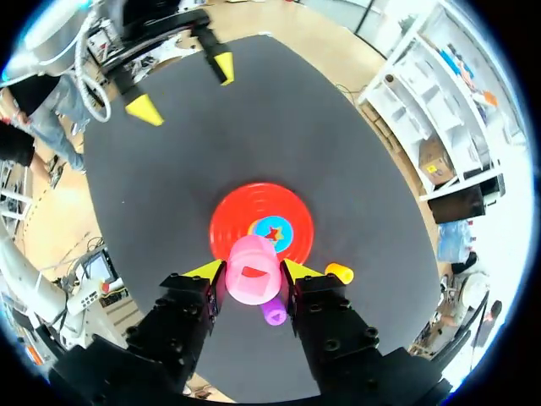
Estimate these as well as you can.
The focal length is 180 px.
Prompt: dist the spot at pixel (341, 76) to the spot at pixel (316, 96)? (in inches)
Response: Around 59.8 in.

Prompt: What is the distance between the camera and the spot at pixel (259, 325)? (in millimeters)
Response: Its depth is about 266 mm.

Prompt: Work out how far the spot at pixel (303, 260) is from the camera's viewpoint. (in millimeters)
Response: Its depth is about 277 mm.

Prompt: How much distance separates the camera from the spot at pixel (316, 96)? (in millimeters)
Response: The spot at pixel (316, 96) sits about 374 mm away.

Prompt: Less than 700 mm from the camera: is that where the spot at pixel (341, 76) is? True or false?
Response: False

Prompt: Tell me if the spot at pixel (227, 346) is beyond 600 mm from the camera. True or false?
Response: False

